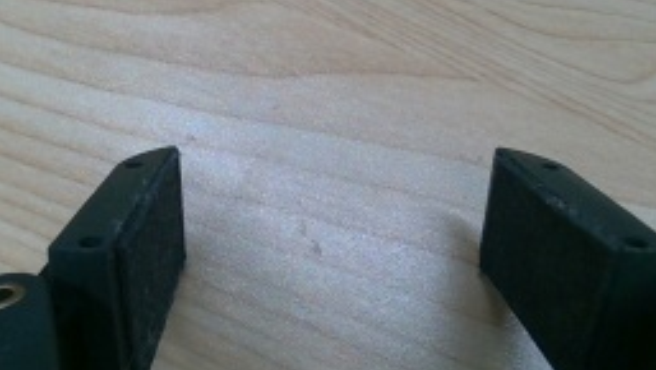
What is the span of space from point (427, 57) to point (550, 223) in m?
0.067

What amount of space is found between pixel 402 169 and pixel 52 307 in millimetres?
77

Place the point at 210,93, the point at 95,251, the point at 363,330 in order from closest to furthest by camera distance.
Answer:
the point at 95,251, the point at 363,330, the point at 210,93

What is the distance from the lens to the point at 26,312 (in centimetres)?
5.9

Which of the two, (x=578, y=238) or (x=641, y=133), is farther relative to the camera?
(x=641, y=133)

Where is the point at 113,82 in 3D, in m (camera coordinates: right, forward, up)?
(-0.050, 0.126, 0.024)

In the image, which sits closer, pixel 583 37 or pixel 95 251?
pixel 95 251

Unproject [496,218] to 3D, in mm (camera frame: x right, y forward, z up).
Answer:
(27, 93, -5)

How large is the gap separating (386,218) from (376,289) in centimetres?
1.5

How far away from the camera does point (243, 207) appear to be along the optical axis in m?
0.115

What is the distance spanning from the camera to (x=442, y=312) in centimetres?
10.8

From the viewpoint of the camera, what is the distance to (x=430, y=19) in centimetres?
14.1

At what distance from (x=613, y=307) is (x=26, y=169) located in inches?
4.35

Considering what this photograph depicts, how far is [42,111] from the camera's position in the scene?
4.78 inches

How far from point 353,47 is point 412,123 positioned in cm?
2.5

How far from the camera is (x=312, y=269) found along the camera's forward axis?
0.110m

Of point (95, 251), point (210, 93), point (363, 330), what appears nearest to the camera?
point (95, 251)

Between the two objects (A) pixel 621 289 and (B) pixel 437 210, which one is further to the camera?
(B) pixel 437 210

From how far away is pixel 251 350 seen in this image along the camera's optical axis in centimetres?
10.2

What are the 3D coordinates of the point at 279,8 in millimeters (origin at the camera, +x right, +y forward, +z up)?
(-13, 139, 45)

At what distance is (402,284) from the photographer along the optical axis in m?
0.110

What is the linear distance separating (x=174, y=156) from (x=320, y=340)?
4.3 cm

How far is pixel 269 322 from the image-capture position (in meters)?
0.104
